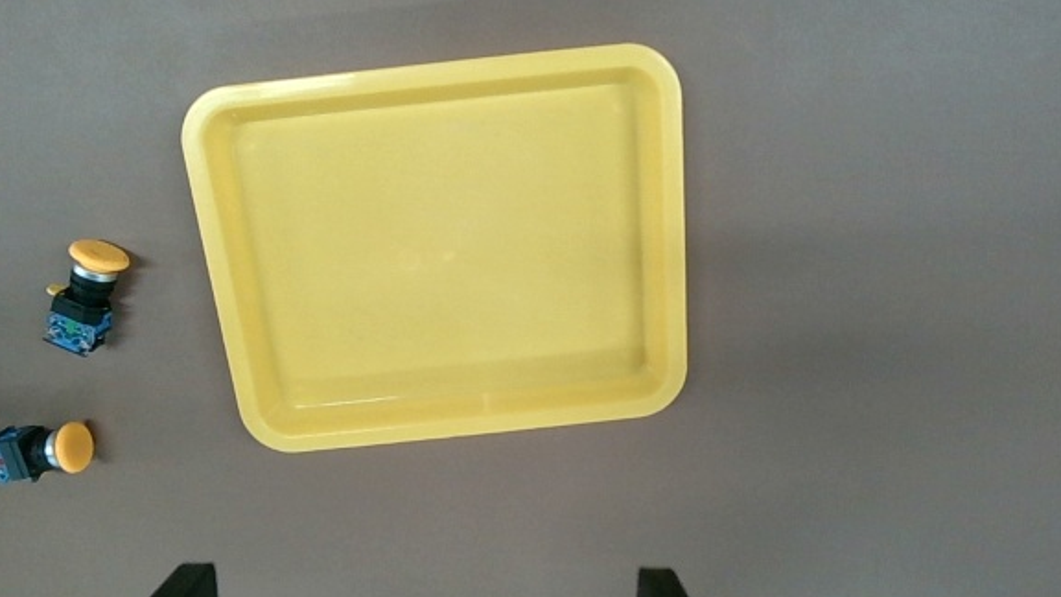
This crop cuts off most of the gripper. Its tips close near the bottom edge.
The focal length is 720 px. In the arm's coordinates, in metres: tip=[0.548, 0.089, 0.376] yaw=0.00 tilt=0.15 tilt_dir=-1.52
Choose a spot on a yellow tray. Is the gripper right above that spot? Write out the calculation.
Yellow tray: at (463, 249)
Where the gripper would land: (459, 274)
Gap right in the picture: about 0.003 m
Gap up in the picture: about 0.019 m
Picture right, in the arm's axes = (cos(yaw), sin(yaw)) = (cos(0.00), sin(0.00)) = (1.000, 0.000)
Picture up, in the arm's axes = (-sin(yaw), cos(yaw)) = (0.000, 1.000)
Move = gap right * picture right + gap up * picture up = 0.003 * (1.000, 0.000) + 0.019 * (0.000, 1.000) = (0.003, 0.019) m
New position = tip + move = (0.548, 0.089) + (0.003, 0.019) = (0.551, 0.108) m
Distance to move = sqrt(0.003^2 + 0.019^2) = 0.019 m
Lined up (within 0.02 m)? 0.019 < 0.02, so yes
